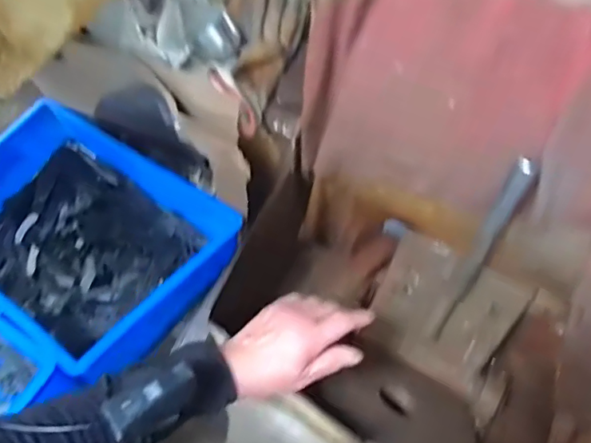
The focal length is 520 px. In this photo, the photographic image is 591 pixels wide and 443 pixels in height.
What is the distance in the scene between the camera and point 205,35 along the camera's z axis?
0.608 metres

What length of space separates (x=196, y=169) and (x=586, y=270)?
56.7 cm

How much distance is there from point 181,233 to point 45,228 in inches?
8.86

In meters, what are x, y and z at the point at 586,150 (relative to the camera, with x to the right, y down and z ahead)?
(0.253, -0.062, 0.470)

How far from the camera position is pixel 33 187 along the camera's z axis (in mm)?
863

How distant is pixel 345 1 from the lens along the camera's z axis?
1.746 feet

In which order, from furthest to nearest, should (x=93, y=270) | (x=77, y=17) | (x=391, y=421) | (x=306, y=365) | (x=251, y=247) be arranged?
(x=93, y=270), (x=251, y=247), (x=391, y=421), (x=77, y=17), (x=306, y=365)

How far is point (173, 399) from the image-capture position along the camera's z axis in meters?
0.400

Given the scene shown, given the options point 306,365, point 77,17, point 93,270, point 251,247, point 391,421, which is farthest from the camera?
point 93,270

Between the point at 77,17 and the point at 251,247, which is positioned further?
the point at 251,247

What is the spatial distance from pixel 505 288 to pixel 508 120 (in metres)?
0.203

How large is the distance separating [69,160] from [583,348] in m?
0.778

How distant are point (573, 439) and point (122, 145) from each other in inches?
29.77

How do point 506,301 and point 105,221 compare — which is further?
point 105,221

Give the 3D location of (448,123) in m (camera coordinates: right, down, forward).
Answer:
(0.145, -0.094, 0.505)

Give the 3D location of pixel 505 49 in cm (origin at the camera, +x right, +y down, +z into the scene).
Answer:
(18.7, -15.4, 47.8)

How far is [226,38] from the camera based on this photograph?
2.016ft

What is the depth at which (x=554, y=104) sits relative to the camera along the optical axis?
47.1 cm

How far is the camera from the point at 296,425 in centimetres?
61.8

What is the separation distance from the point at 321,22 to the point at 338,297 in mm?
400

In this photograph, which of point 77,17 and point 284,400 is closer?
point 77,17

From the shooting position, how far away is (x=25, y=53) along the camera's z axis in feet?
1.578

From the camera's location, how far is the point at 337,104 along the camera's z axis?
55.4 cm
